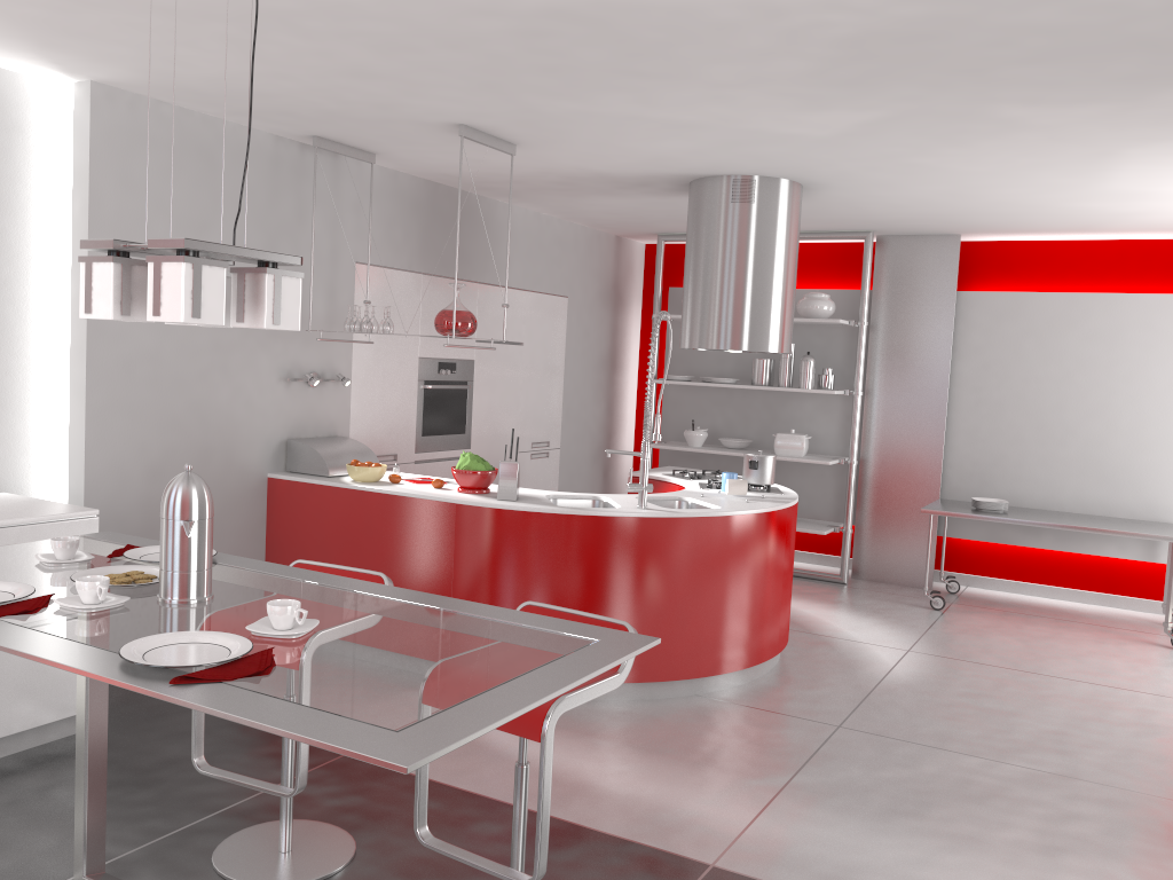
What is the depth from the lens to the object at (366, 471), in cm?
515.7
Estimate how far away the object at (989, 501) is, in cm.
692.2
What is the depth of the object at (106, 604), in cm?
204.9
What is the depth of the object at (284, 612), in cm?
193.1
